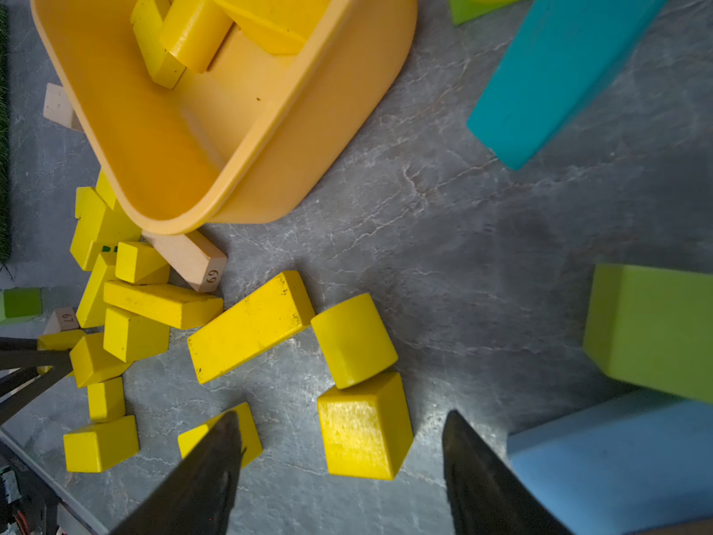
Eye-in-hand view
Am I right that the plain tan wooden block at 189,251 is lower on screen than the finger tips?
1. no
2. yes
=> 1. no
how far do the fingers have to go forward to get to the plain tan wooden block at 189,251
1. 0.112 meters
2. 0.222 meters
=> 1. 0.112 meters
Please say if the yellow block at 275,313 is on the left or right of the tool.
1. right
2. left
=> 2. left
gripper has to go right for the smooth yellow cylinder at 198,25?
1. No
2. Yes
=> 1. No
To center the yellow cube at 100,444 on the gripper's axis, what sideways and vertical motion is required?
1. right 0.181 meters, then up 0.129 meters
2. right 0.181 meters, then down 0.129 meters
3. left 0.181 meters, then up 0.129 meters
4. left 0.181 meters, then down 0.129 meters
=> 4. left 0.181 meters, then down 0.129 meters
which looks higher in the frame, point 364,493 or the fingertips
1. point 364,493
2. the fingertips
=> 2. the fingertips
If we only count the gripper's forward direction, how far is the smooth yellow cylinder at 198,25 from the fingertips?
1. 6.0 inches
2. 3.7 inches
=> 1. 6.0 inches
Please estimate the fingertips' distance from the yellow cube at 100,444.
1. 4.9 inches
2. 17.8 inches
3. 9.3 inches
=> 3. 9.3 inches
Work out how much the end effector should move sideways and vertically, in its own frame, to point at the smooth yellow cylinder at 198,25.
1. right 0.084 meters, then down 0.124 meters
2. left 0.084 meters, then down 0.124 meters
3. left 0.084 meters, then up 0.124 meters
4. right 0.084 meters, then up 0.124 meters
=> 3. left 0.084 meters, then up 0.124 meters
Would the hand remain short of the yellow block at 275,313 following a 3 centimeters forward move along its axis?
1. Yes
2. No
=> 1. Yes
